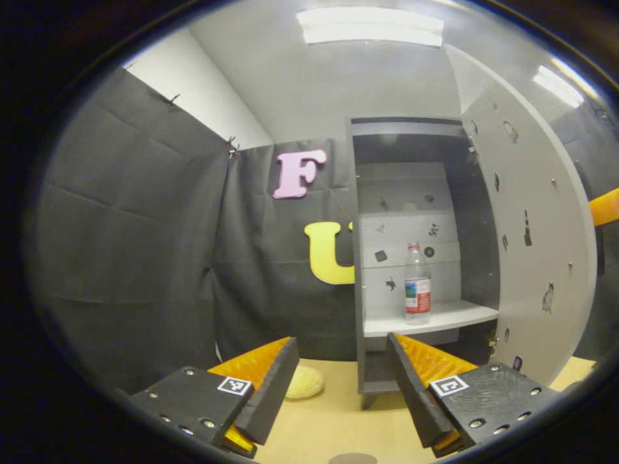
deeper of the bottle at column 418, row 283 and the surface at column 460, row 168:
the surface at column 460, row 168
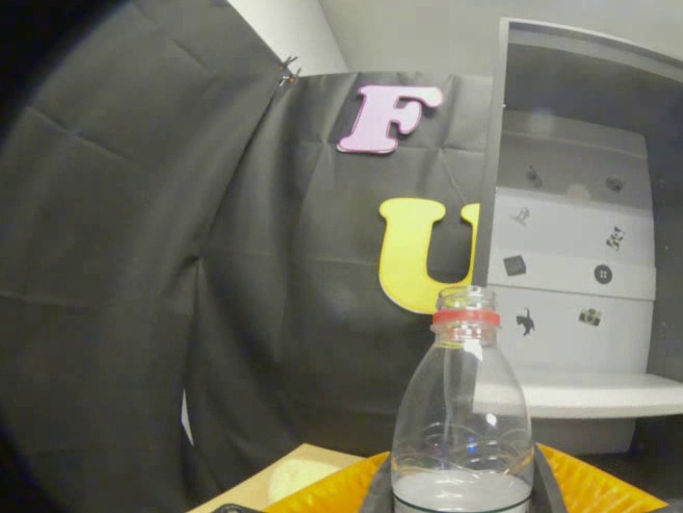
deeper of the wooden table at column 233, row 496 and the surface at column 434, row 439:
the wooden table at column 233, row 496
